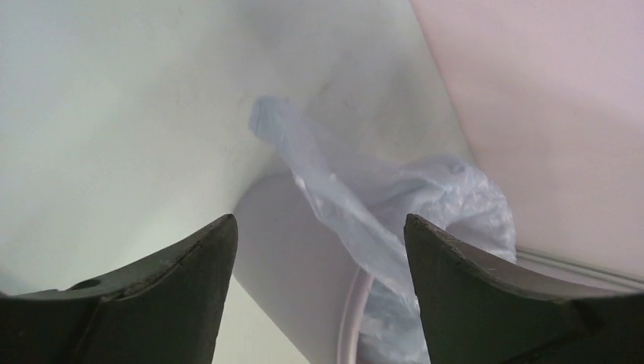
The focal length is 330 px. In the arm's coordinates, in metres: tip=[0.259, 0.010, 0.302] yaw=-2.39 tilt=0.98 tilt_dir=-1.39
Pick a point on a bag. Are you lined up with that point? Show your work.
Bag: pixel (345, 200)
Going straight down, the gripper lands at: (163, 178)
Offset right in the image: about 0.050 m
Offset up in the image: about 0.000 m
Image right, in the arm's axes = (cos(yaw), sin(yaw)) = (cos(-2.39), sin(-2.39)) = (-0.731, -0.683)
Image up, in the arm's axes = (-sin(yaw), cos(yaw)) = (0.683, -0.731)
Move = offset right * image right + offset up * image up = 0.050 * (-0.731, -0.683) + 0.000 * (0.683, -0.731) = (-0.037, -0.034) m
New position = tip + move = (0.259, 0.010) + (-0.037, -0.034) = (0.222, -0.024) m
Distance to move = sqrt((-0.037)^2 + (-0.034)^2) = 0.050 m
Lined up (within 0.02 m)? 0.050 >= 0.02, so no
